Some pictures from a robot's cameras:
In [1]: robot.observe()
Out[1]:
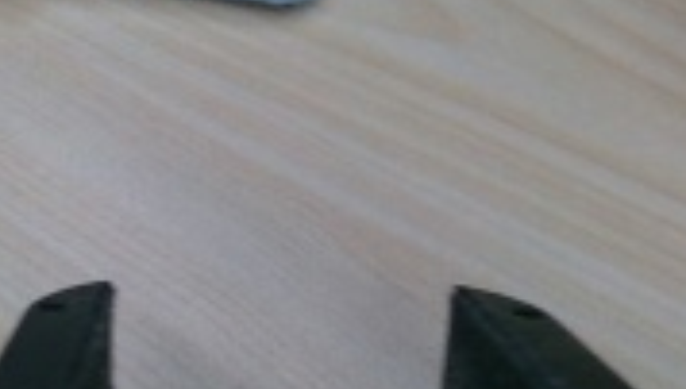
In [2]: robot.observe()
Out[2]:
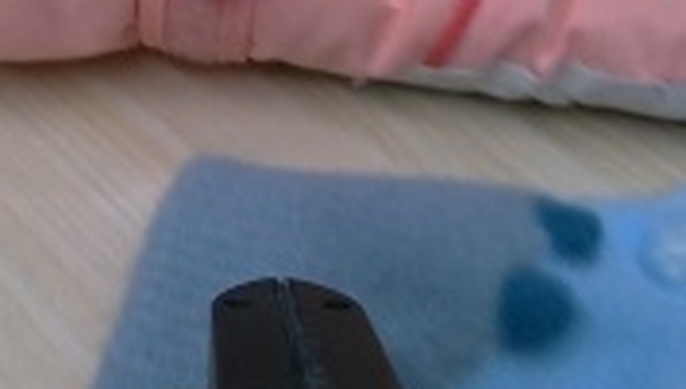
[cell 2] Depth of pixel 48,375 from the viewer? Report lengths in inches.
The picture puts pixel 48,375 at a depth of 5 inches.
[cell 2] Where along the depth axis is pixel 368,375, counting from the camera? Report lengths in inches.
From the lens, pixel 368,375 is about 3 inches away.
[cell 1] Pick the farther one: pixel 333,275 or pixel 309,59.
Given pixel 333,275 and pixel 309,59, the farther one from the lens is pixel 309,59.
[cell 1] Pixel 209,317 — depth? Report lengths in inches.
As far as I can tell, pixel 209,317 is 5 inches from the camera.
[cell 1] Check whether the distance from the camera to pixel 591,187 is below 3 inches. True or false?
false
